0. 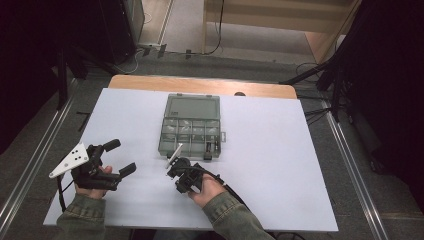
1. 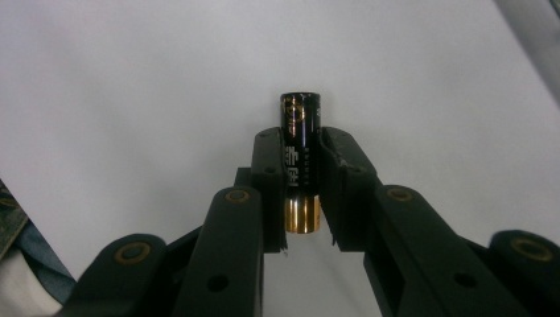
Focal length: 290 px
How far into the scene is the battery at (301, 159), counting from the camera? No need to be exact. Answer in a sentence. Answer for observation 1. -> In camera coordinates, the battery at (301, 159) has a depth of 87 mm.
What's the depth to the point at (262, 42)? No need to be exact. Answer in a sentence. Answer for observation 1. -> The point at (262, 42) has a depth from the camera of 107 mm.
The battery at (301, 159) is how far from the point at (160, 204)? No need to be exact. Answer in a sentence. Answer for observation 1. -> The point at (160, 204) and the battery at (301, 159) are 66 mm apart.
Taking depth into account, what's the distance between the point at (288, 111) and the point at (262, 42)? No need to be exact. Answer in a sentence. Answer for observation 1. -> The real-world distance between the point at (288, 111) and the point at (262, 42) is approximately 36 mm.
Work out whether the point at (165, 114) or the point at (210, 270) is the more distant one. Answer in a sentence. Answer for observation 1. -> Comparing the point at (210, 270) and the point at (165, 114), the more distant object is the point at (165, 114).
